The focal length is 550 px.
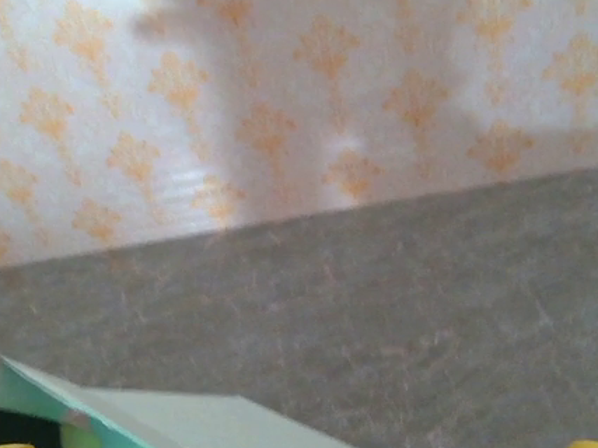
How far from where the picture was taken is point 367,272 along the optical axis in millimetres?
462

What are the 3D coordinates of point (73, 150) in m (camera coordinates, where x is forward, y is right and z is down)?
(0.569, -0.233, -0.075)

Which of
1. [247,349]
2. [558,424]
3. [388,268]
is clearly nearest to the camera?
[558,424]

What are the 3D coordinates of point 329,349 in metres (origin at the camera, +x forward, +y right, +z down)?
(0.389, 0.022, 0.090)

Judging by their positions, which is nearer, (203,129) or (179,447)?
(179,447)

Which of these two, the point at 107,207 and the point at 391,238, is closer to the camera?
the point at 391,238

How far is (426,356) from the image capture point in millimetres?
360

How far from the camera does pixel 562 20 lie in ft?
1.54

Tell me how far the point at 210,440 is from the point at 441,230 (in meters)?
0.33

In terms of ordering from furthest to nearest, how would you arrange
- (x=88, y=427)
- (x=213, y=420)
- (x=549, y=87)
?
(x=549, y=87)
(x=213, y=420)
(x=88, y=427)

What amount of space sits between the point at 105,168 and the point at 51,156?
0.06 metres

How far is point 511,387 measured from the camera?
0.32 meters

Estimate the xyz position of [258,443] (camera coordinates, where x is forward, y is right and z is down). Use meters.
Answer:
(0.228, -0.017, 0.094)

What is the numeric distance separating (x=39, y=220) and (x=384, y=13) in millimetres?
426

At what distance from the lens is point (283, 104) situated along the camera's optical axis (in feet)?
1.73

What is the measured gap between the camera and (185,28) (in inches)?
19.77

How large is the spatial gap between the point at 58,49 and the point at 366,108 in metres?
0.29

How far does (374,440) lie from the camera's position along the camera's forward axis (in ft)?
1.02

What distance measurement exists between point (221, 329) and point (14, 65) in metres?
0.33

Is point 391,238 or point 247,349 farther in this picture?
point 391,238

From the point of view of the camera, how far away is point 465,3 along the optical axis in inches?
18.55

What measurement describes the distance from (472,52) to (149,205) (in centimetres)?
35.4

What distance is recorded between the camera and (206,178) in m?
0.57
